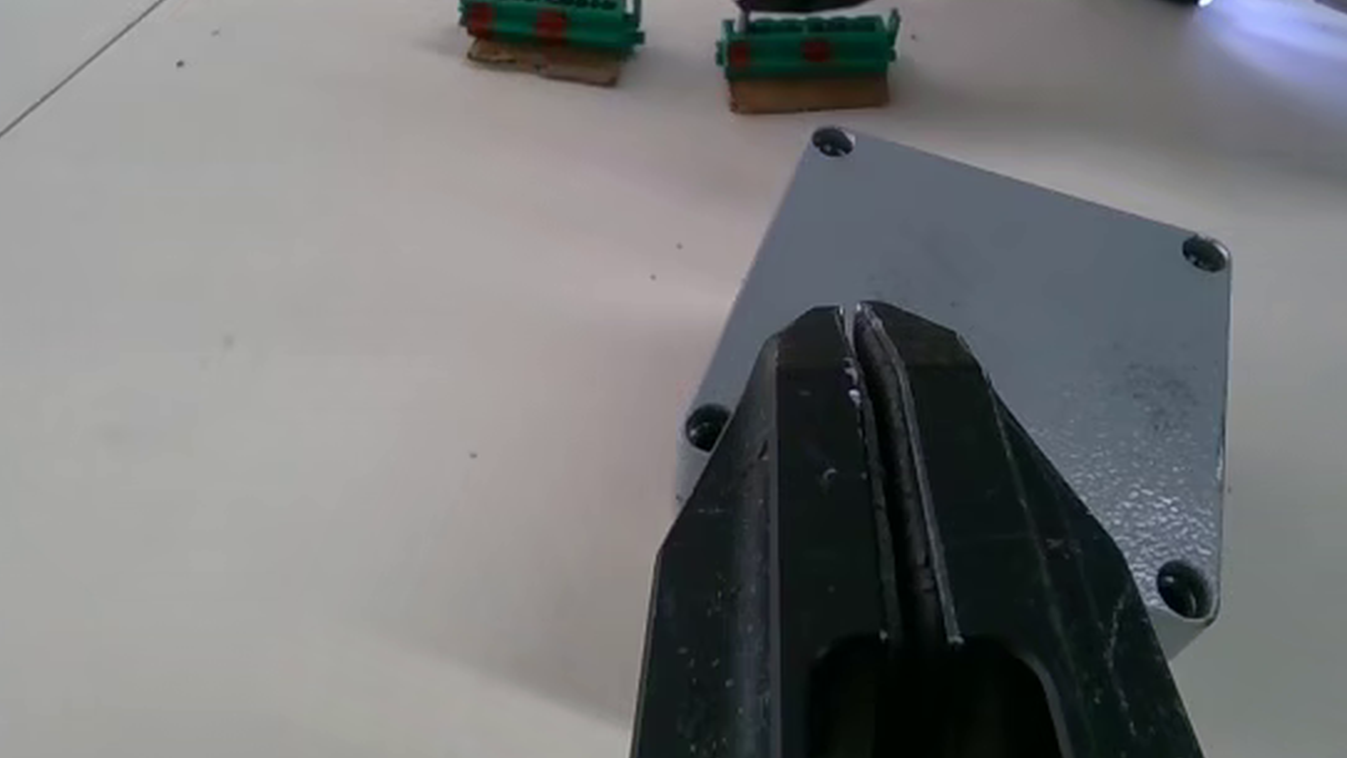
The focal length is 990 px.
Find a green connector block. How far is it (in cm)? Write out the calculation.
Location: (796, 48)
Endpoints: (716, 53), (895, 42)
Size in pixels = sqrt((895 - 716)^2 + (53 - 42)^2) = 179 px
True size: about 4.6 cm
Depth = focal length * true size / size in pixels = 990 * 4.6 / 179 = 25.4 cm
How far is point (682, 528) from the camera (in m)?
0.066
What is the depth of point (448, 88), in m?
0.254
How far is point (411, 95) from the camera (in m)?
0.252
